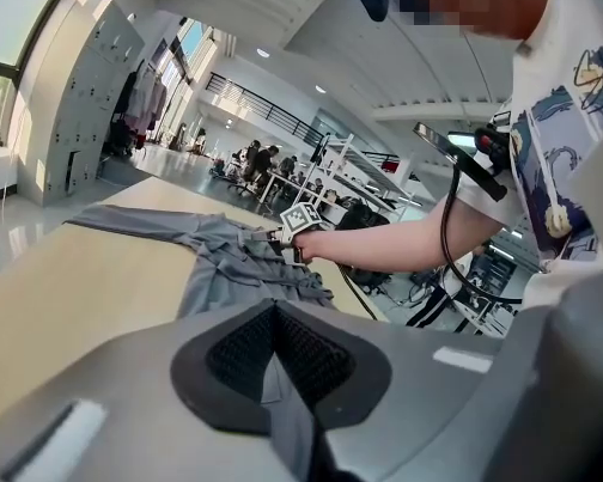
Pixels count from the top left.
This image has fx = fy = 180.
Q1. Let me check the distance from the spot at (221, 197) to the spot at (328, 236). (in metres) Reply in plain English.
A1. Straight-line distance, the spot at (221, 197) to the spot at (328, 236): 2.9 metres.

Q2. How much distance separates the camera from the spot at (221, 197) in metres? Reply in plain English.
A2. The z-distance from the camera to the spot at (221, 197) is 2.8 metres.

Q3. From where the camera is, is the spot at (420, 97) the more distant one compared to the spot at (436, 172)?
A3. No

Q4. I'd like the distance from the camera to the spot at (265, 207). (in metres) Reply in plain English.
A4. Seen from the camera, the spot at (265, 207) lies at a depth of 3.7 metres.

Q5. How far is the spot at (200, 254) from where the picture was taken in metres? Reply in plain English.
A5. The spot at (200, 254) sits 0.4 metres from the camera.

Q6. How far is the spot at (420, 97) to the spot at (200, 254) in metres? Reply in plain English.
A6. Measured point to point, the spot at (420, 97) and the spot at (200, 254) are 3.1 metres apart.

